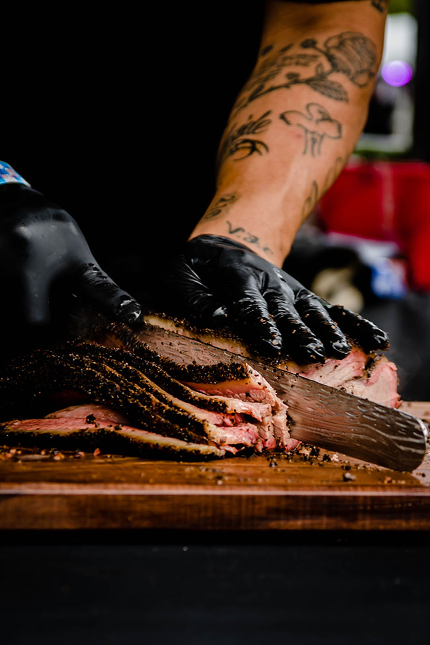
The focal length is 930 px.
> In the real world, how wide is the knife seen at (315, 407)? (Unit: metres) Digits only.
0.045
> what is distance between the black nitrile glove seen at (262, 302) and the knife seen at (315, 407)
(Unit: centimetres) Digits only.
9.1
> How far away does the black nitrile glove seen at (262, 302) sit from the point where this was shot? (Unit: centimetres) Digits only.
71.4
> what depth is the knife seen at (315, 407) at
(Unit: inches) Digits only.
27.1
